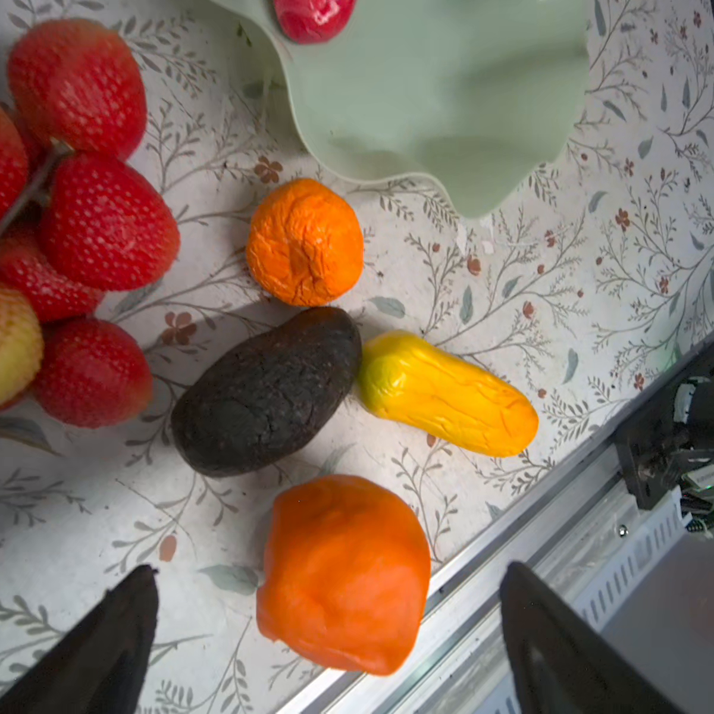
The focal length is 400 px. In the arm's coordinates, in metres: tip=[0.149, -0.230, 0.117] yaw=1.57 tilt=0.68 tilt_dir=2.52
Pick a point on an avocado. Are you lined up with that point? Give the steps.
Avocado: pixel (266, 394)
Spot straight below the gripper: (226, 488)
Error right in the picture ≈ 0.003 m
Error up in the picture ≈ 0.042 m
Picture right, in the arm's axes = (cos(yaw), sin(yaw)) = (cos(1.57), sin(1.57)) = (0.001, 1.000)
Picture up, in the arm's axes = (-sin(yaw), cos(yaw)) = (-1.000, 0.001)
Move = error right × picture right + error up × picture up = 0.003 × (0.001, 1.000) + 0.042 × (-1.000, 0.001) = (-0.042, 0.003) m
Target = tip + move = (0.149, -0.230) + (-0.042, 0.003) = (0.107, -0.227) m
Length of the move = √((-0.042)² + 0.003²) = 0.042 m
Lined up (within 0.02 m)? 0.042 ≥ 0.02, so no
